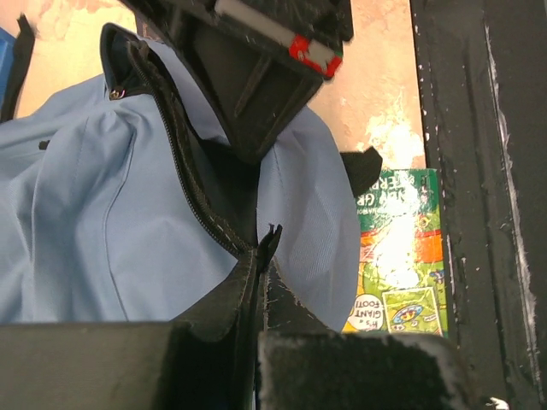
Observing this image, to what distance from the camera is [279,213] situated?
16.6 cm

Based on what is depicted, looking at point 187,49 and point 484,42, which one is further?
point 484,42

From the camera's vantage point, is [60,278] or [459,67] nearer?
[60,278]

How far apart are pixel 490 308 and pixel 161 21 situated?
0.964ft

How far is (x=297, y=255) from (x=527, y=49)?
0.970 feet

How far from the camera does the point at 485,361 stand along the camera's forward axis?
0.832ft

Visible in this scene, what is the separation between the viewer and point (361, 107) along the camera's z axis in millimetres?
320

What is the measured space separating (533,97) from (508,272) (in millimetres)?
154

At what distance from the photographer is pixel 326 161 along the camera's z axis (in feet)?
0.721

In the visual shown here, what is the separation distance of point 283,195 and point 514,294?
0.709ft

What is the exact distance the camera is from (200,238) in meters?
0.229

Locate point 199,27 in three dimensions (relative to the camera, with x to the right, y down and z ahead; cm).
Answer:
(-3.3, -7.5, 13.7)

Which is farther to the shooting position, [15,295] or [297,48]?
[15,295]

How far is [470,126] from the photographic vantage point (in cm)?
29.3

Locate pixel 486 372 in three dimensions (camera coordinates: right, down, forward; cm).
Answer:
(15.9, 12.6, 25.2)

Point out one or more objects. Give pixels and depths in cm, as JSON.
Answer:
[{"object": "backpack", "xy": [85, 213], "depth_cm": 25.9}]

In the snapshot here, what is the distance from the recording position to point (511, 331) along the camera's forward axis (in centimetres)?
25.4

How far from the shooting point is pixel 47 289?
9.19 inches
